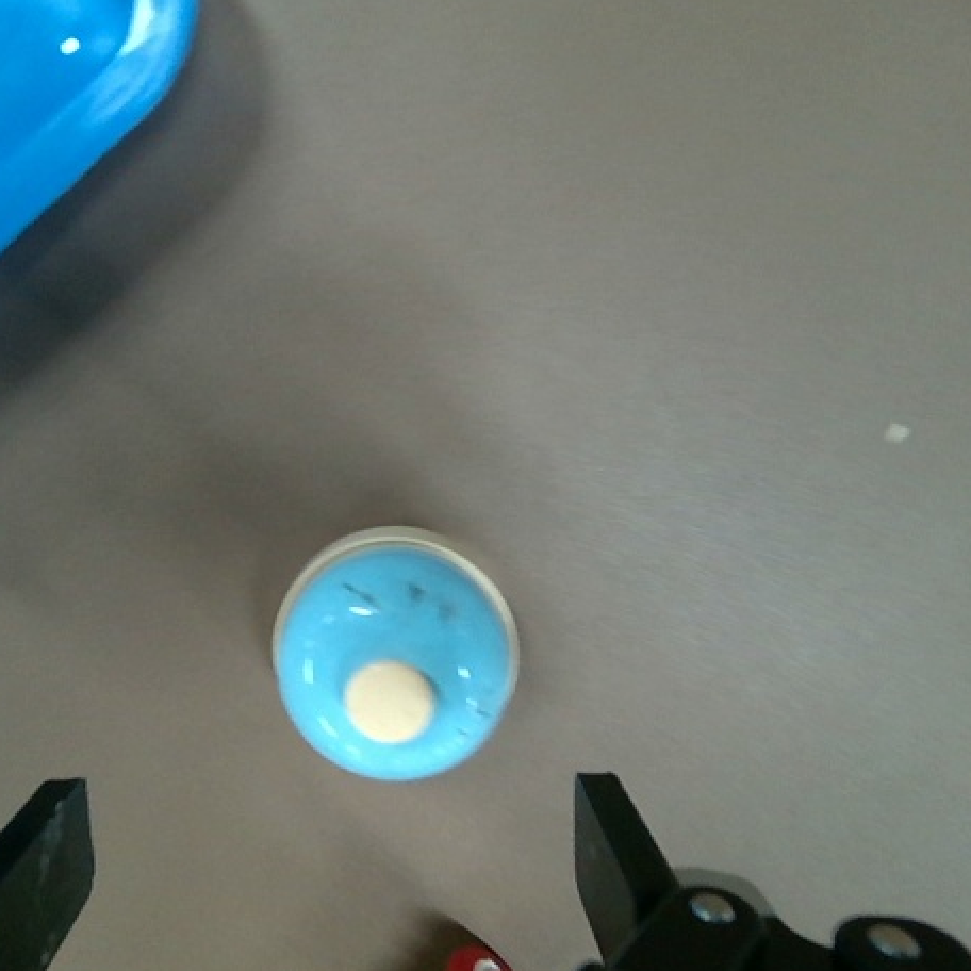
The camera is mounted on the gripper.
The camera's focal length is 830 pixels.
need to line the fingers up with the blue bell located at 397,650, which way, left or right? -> right
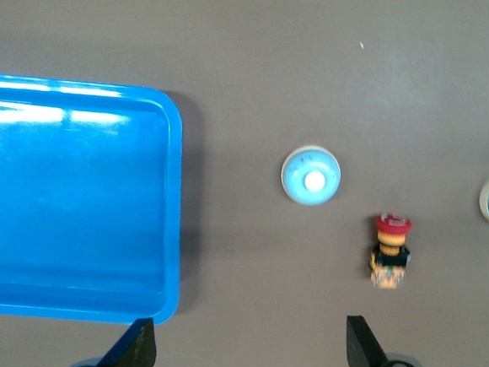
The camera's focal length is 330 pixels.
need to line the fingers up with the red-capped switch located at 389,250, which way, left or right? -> right
